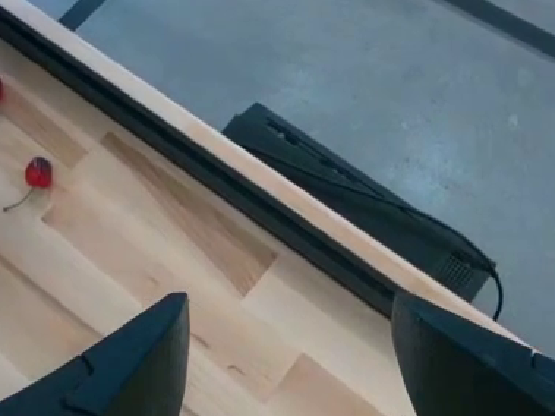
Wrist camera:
Measured at the fingertips, my distance to the loose cherry at (38, 173) is 31.4 centimeters.
